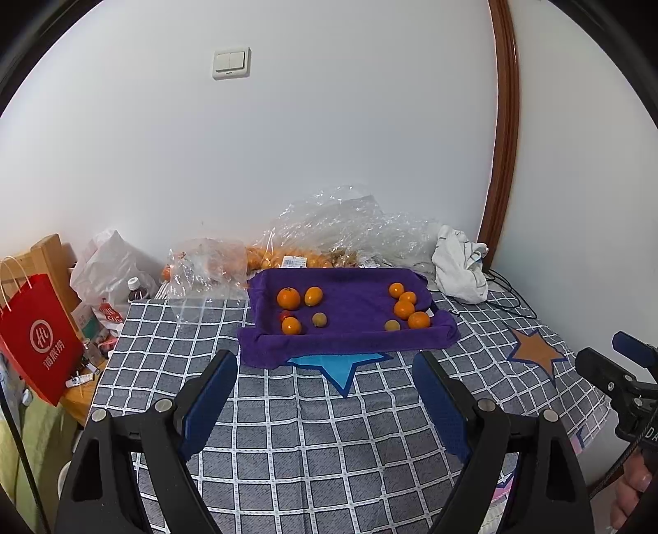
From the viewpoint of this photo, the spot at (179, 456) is 0.050 meters away.
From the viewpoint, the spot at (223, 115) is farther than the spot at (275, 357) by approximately 0.112 meters.
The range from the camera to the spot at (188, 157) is 0.500 meters.
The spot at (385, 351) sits 0.393 meters from the camera.
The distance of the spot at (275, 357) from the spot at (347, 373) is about 0.108 meters.
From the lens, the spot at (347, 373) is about 0.357 meters away.
